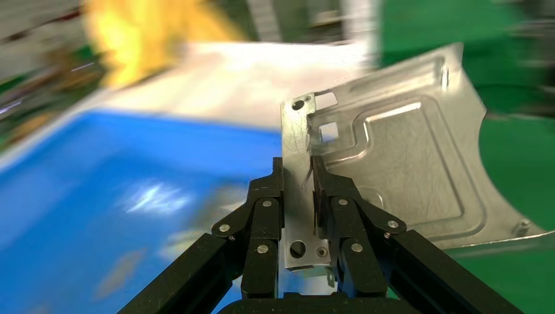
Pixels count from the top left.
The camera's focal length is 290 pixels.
**Looking at this photo, what's the depth of point 505,152? Measure in inches. Tell me briefly.**
The image puts point 505,152 at a depth of 24.8 inches.

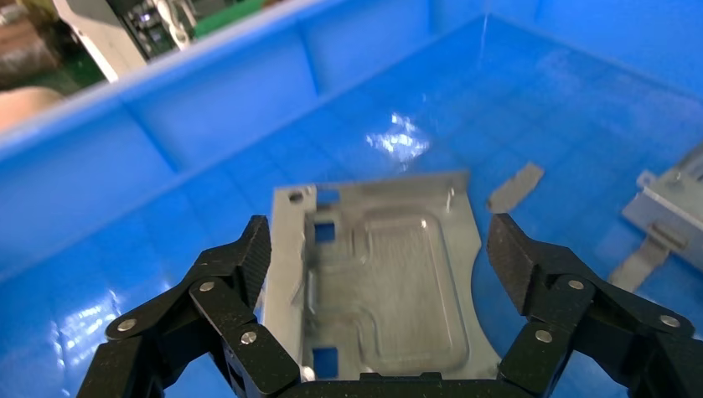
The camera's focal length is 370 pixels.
**Looking at this photo, what's the depth of point 242,218? Measure in inches. Tell me briefly.**
The image puts point 242,218 at a depth of 13.1 inches.

